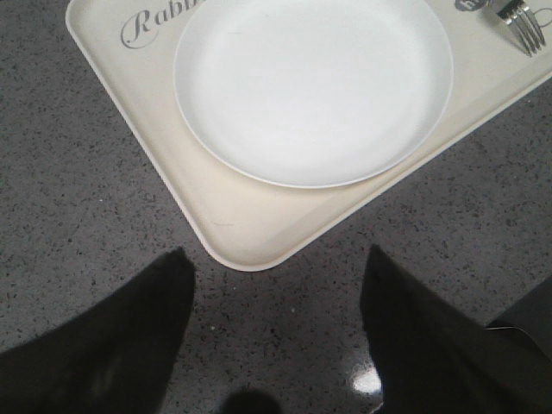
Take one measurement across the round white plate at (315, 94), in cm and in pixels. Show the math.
Physical size ≈ 17.7 cm
Opposite edges: (176, 94), (449, 94)
Size in pixels = 449 - 176 = 273 px
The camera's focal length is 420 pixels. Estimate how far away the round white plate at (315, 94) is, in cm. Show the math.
Depth = focal length * physical size / size in pixels = 420 * 17.7 / 273 = 27.2 cm
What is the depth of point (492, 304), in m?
0.235
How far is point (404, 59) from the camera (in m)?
0.298
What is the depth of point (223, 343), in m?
0.237
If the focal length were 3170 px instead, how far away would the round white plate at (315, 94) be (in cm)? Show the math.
Depth = focal length * physical size / size in pixels = 3170 * 17.7 / 273 = 205.5 cm
